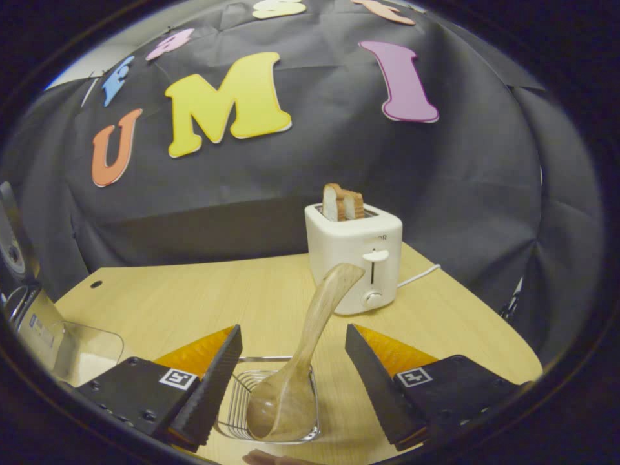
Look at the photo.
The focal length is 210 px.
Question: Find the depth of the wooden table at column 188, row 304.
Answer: roughly 35.8 cm

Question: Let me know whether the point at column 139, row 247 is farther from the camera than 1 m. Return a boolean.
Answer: false

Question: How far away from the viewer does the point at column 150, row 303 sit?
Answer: roughly 35.3 cm

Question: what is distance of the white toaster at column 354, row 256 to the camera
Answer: roughly 28.4 cm

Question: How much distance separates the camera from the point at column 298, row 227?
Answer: roughly 53.5 cm

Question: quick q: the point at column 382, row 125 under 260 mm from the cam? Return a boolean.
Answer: false

